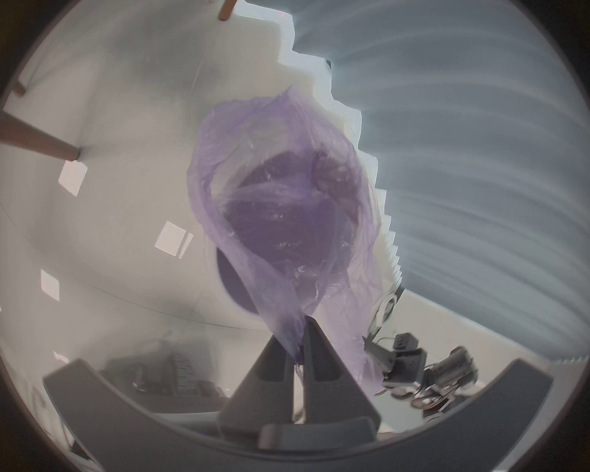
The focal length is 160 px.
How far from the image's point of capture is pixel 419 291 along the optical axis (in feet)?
4.82

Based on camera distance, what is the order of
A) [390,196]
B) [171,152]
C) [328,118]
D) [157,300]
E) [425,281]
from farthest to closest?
[425,281]
[390,196]
[328,118]
[157,300]
[171,152]

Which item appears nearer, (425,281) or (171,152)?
(171,152)

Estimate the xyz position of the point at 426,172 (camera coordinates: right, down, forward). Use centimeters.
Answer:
(46.4, -22.5, 43.7)

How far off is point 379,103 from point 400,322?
7.649 ft

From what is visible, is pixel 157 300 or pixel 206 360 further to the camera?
pixel 206 360

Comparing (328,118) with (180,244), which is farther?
(328,118)

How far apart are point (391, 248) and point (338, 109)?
980mm

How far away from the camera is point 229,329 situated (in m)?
0.43

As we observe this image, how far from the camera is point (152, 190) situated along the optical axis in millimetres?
227

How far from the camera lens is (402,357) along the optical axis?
0.14m

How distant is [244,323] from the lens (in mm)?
468

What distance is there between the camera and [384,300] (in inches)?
63.70

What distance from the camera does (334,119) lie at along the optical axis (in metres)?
0.42

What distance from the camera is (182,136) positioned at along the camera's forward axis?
229 millimetres

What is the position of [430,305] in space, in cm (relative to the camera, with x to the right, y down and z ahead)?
(169.7, 86.9, 149.8)

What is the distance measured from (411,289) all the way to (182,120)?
2360mm

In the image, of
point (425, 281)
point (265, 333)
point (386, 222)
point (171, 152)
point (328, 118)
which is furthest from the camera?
point (425, 281)

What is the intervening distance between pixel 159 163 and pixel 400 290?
2454 mm

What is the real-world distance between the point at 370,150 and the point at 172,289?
2.266ft

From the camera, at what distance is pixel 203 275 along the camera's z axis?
34.3 cm

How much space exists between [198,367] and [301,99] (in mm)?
896

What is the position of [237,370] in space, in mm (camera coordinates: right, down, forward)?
(-245, 568, 520)
